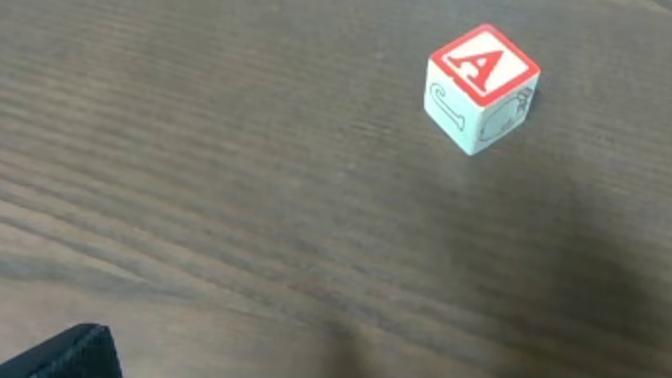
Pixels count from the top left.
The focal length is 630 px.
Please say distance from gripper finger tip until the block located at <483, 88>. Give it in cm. 13.7 centimetres
